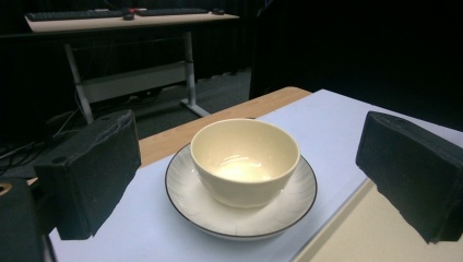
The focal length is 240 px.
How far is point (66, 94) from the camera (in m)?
1.498
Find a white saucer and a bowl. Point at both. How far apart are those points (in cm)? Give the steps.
White saucer: at (237, 224), depth ≈ 25.6 cm
Bowl: at (244, 150), depth ≈ 32.7 cm
Offset across the image ≈ 7.5 cm
Depth offset = 32.7 - 25.6 = 7.1 cm
Straight-line distance = √(offset across the image² + depth offset²) = √(7.5² + 7.1²) = 10.3 cm
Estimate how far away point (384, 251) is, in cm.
23.8
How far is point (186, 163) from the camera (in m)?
0.322
